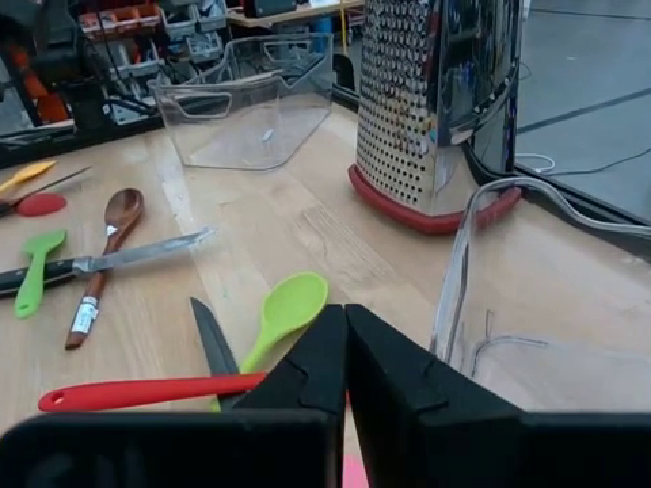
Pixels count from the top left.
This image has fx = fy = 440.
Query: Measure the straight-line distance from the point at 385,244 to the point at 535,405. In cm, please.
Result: Best guess: 17.5 centimeters.
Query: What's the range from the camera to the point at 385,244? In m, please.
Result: About 0.386 meters from the camera.
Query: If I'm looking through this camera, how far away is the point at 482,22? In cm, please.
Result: That's 31.0 centimeters.
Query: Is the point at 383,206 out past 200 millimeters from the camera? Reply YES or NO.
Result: YES.
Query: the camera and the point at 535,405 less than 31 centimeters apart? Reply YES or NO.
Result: YES.
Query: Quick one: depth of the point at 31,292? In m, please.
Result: Maybe 0.307 meters.
